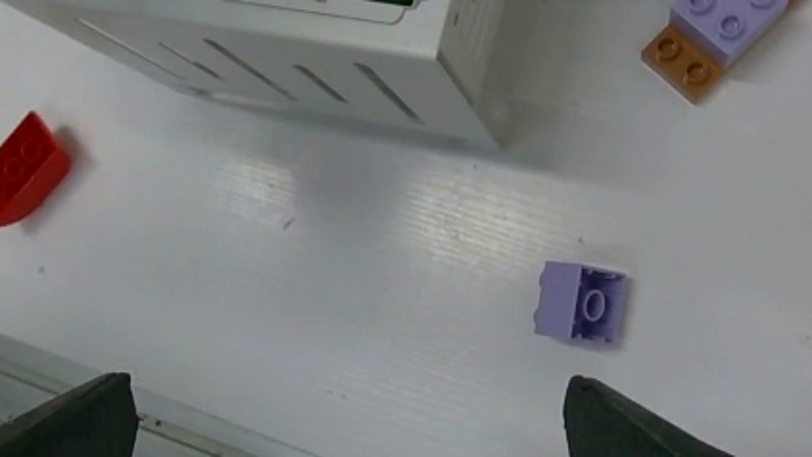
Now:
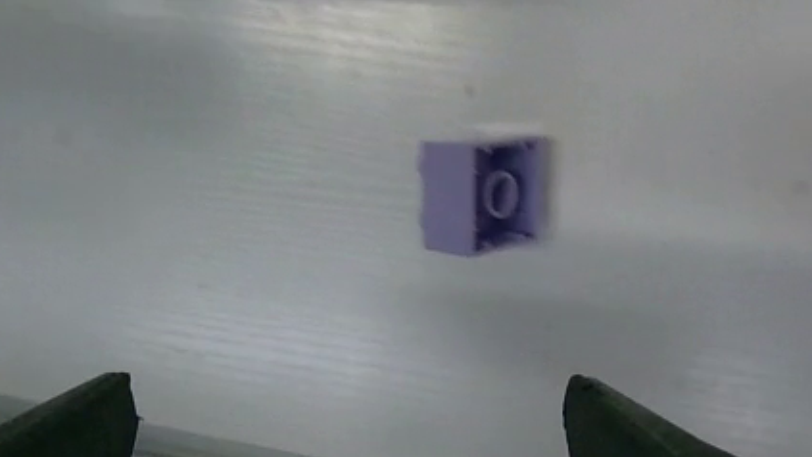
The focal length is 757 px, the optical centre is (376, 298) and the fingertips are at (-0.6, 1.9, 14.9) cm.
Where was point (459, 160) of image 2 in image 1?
[570, 273]
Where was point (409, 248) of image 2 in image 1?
[520, 339]
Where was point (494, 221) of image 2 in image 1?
[586, 323]
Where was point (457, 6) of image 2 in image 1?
[580, 184]
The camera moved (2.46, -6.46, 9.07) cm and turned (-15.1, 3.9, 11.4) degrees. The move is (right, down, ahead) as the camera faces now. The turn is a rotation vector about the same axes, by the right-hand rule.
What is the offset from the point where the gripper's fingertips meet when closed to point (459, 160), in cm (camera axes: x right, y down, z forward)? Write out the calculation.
Same point in image 1: (570, 273)
Lens distortion: small
Corrected for the turn = (570, 273) rotated by (15.1, -3.9, -11.4) degrees = (495, 35)
Parallax in y = 35 - 160 = -125 px
Pixels from centre = 35 - 298 = -263 px
Depth = (focal length · move down - pixels from centre · move ahead) / parallax = (757 · (-6.46) - (-263) · 9.07) / (-125) = (-4890.22 - (-2385.41)) / (-125) = -2504.81 / (-125) = 20.0 cm
Right of the camera = (x - centre x) · depth / focal length = (459 - 376) · 20.0 / 757 = 2.2 cm
Down from the camera = (y - centre y) · depth / focal length = (160 - 298) · 20.0 / 757 = -3.6 cm
From the fingertips = (right, down, depth) - fingertips = (2.2, -3.6, 20.0) - (-0.6, 1.9, 14.9) = (2.8, -5.5, 5.1) cm
If I closed now, would that point be between the fingertips? no
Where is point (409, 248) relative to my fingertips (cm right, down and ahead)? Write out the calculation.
Same point in image 1: (520, 339)
Lens distortion: small
Corrected for the turn = (520, 339) rotated by (15.1, -3.9, -11.4) degrees = (455, 114)
Parallax in y = 114 - 248 = -134 px
Pixels from centre = 114 - 298 = -184 px
Depth = (focal length · move down - pixels from centre · move ahead) / parallax = (757 · (-6.46) - (-184) · 9.07) / (-134) = (-4890.22 - (-1668.88)) / (-134) = -3221.34 / (-134) = 24.0 cm
Right of the camera = (x - centre x) · depth / focal length = (409 - 376) · 24.0 / 757 = 1.0 cm
Down from the camera = (y - centre y) · depth / focal length = (248 - 298) · 24.0 / 757 = -1.6 cm
From the fingertips = (right, down, depth) - fingertips = (1.0, -1.6, 24.0) - (-0.6, 1.9, 14.9) = (1.6, -3.5, 9.1) cm
If I closed now, would that point be between the fingertips? no
